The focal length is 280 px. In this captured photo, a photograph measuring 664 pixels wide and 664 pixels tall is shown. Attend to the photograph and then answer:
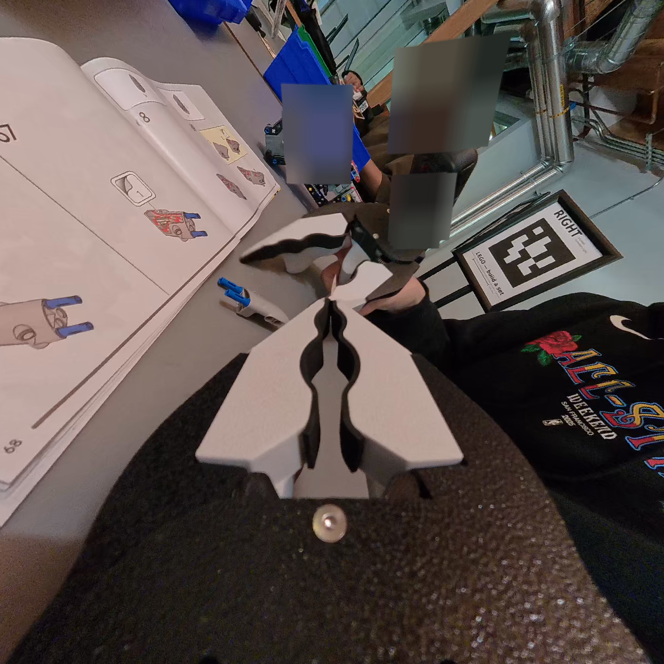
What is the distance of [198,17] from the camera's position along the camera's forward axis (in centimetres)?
38.4

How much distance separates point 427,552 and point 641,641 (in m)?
0.29

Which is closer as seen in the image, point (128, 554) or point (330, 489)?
point (128, 554)

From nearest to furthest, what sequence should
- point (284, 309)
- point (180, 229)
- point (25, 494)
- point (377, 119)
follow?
point (25, 494) < point (180, 229) < point (284, 309) < point (377, 119)

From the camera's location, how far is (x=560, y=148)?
3.08 m

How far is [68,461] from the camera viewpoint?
0.09 m

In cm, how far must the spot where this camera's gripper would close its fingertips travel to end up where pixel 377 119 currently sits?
195.3

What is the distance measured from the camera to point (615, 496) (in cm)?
23.2

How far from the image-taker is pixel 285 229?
9.16 inches

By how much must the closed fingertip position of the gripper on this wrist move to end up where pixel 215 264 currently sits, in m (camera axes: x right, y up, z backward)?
(-0.076, 0.030, -0.029)

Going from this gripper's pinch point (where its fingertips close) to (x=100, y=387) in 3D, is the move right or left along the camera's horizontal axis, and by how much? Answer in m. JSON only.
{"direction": "left", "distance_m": 0.089}

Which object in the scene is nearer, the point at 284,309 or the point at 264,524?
the point at 264,524

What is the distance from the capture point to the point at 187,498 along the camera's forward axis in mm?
57

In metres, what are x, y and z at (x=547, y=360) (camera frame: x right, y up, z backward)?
(0.263, -0.035, -0.340)

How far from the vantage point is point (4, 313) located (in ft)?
0.31

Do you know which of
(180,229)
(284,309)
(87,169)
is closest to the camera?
(87,169)

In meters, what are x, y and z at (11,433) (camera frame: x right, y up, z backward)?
(-0.095, -0.030, -0.083)

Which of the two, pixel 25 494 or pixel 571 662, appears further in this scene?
pixel 25 494

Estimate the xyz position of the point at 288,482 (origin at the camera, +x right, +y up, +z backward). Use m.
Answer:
(-0.024, -0.084, -0.155)

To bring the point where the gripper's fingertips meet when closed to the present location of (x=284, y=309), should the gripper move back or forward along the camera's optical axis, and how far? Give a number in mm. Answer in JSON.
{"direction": "forward", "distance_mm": 95}

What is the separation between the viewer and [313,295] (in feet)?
1.01

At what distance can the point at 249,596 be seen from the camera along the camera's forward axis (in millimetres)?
42

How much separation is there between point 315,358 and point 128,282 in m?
0.10

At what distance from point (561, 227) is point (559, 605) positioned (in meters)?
0.97

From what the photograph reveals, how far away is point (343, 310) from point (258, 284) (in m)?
0.13

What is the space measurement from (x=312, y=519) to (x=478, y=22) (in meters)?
5.58

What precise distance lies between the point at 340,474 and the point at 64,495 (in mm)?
158
